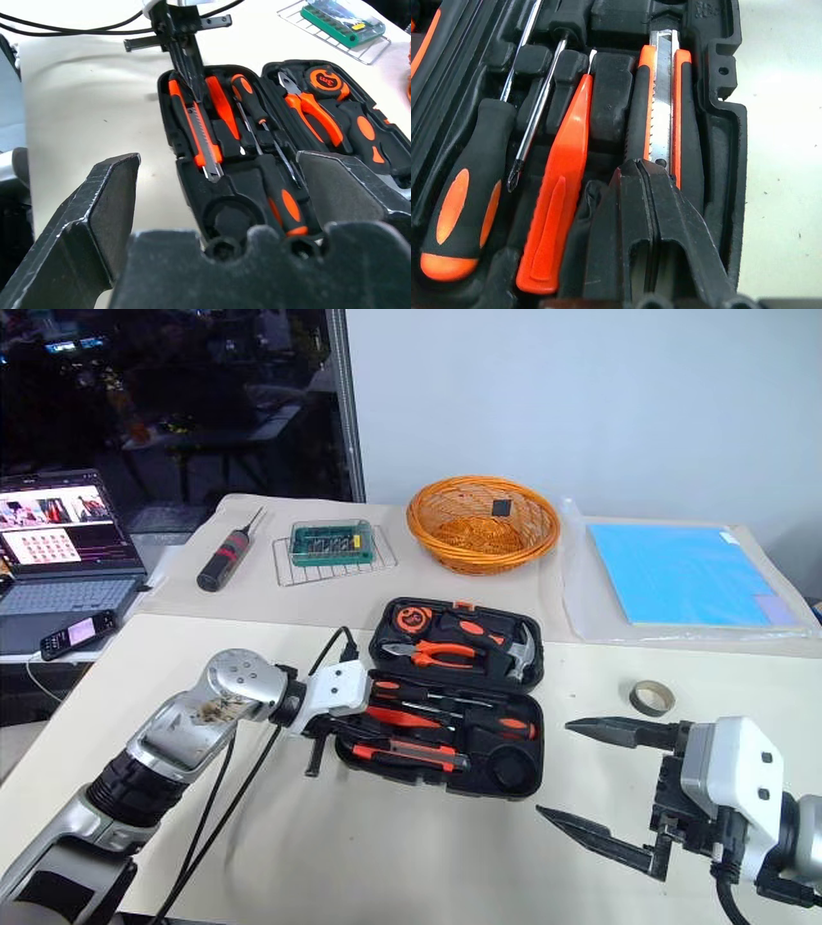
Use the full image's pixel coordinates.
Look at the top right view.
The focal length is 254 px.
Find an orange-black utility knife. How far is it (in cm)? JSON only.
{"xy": [661, 97], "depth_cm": 12.6}
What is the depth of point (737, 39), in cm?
12.7
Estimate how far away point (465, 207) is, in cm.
10.5
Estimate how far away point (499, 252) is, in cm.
10.1
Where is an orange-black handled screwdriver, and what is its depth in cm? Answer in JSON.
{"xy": [463, 212], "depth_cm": 10.5}
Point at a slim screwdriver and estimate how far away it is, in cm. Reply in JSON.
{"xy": [537, 122], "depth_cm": 12.6}
